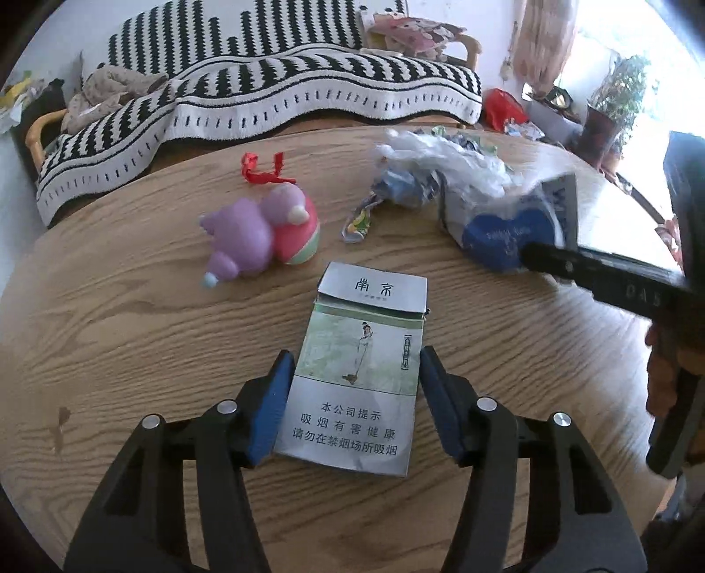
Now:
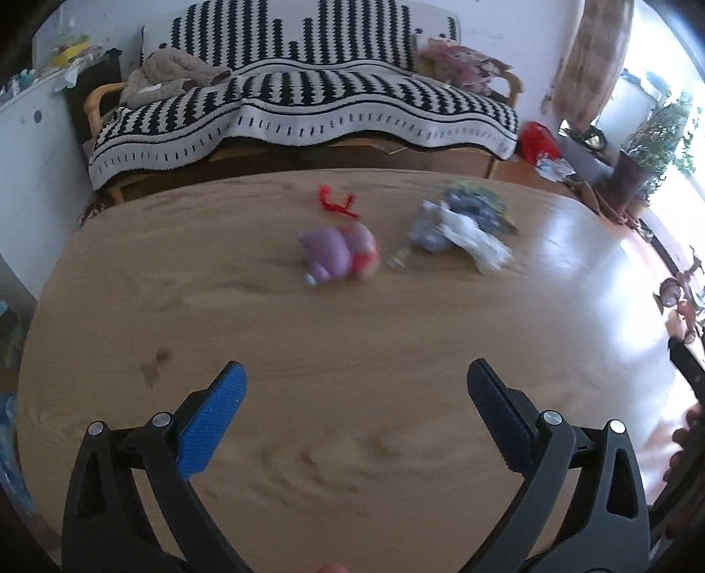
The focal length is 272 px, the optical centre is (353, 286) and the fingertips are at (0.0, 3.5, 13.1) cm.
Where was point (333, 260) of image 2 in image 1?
[244, 242]
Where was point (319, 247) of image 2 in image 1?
[222, 228]
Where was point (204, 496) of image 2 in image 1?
out of view
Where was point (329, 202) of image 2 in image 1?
[254, 172]
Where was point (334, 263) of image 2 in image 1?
[245, 247]
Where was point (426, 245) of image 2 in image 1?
[391, 193]
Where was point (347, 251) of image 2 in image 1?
[265, 224]
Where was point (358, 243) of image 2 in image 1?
[282, 209]
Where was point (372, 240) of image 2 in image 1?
[304, 200]
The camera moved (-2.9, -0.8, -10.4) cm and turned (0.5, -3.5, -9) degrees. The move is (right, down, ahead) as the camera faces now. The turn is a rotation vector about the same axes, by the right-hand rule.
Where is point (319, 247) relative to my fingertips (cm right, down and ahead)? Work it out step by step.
Match in image 1: (222, 228)
Lens distortion: too large to triangulate
Depth by eye ≈ 25.2 cm
Right of the camera = (x − centre x) × depth ÷ focal length = (319 − 353) × 25.2 ÷ 272 = -3.1 cm
Down from the camera = (y − centre y) × depth ÷ focal length = (247 − 286) × 25.2 ÷ 272 = -3.6 cm
From the fingertips = (right, down, depth) − fingertips = (-3.1, -3.6, 25.2) − (0.0, 3.5, 13.1) = (-3.1, -7.1, 12.1) cm
Between the fingers? no
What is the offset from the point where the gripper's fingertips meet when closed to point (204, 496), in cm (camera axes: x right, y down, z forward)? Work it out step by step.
Match in image 1: out of view, so can't triangulate
Depth by eye ≈ 13.7 cm
Right of the camera ≈ -11.5 cm
Down from the camera ≈ 16.3 cm
From the fingertips = (right, down, depth) − fingertips = (-11.5, 16.3, 13.7) − (0.0, 3.5, 13.1) = (-11.5, 12.8, 0.6) cm
Between the fingers? no
